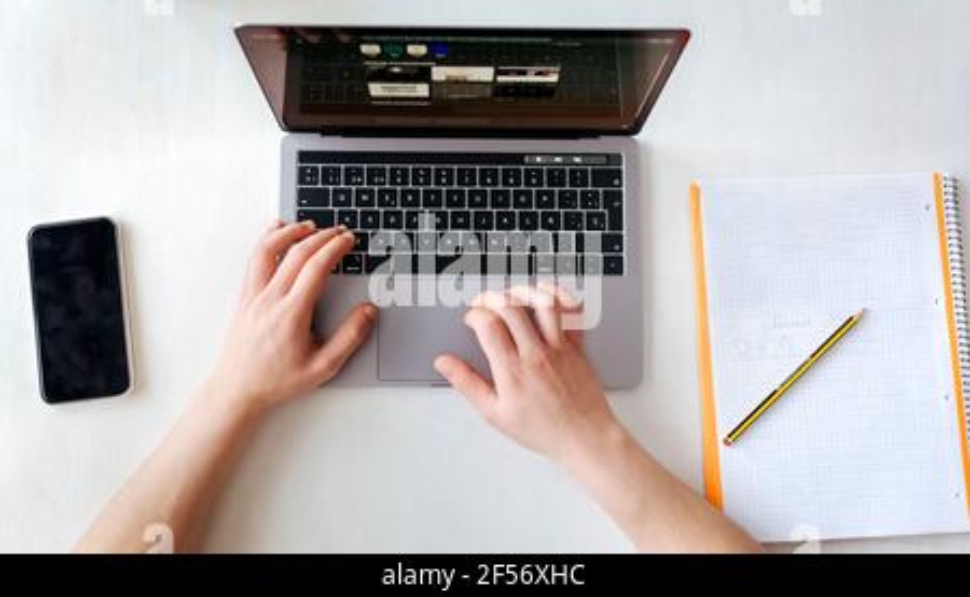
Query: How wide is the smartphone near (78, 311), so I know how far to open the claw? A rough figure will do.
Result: Around 3 inches across.
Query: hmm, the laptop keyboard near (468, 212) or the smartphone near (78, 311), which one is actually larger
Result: The laptop keyboard is bigger.
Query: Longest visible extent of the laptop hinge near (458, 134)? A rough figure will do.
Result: close to 9 inches
